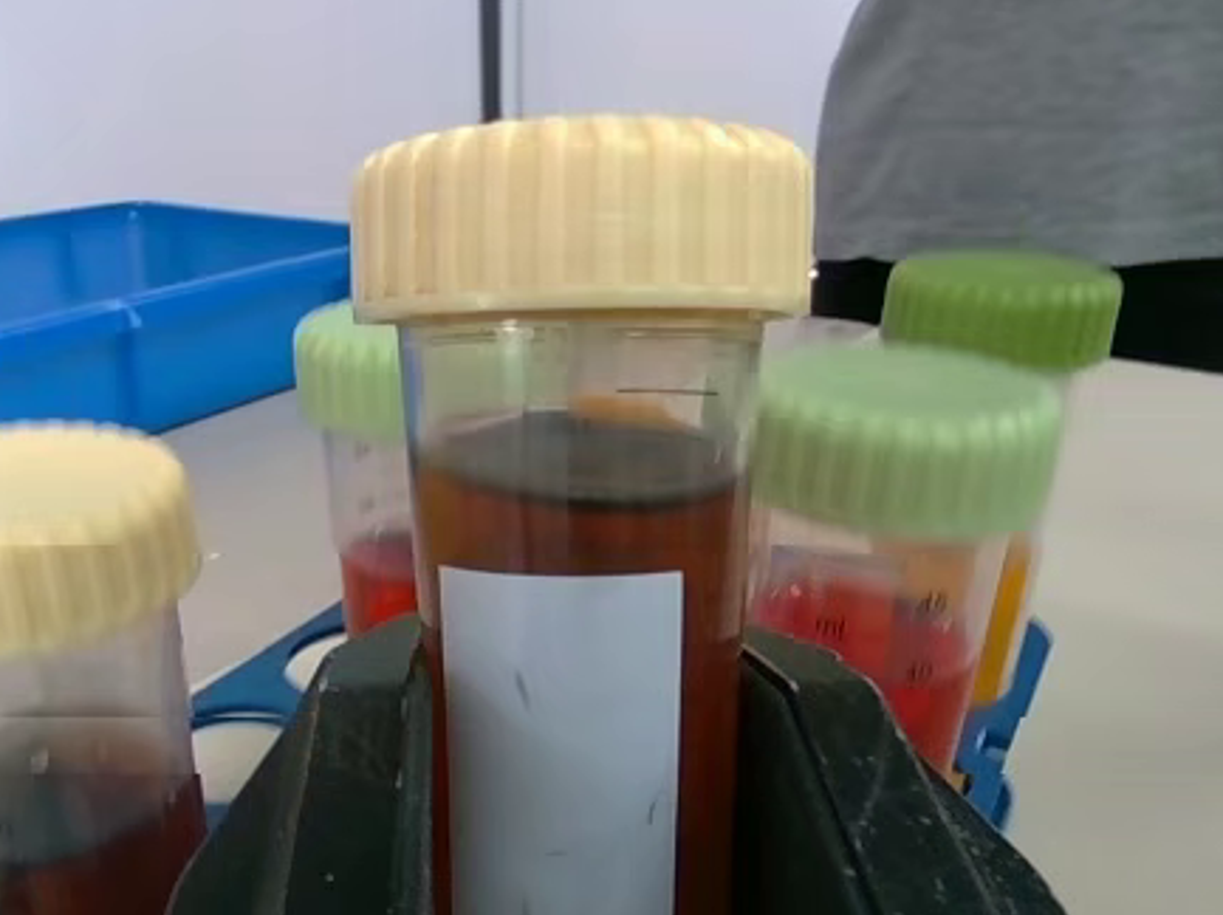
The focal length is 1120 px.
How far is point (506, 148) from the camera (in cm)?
6.6
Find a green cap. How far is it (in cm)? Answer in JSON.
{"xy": [1026, 309], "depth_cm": 16.7}
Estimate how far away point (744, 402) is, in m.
0.076
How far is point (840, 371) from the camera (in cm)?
13.5
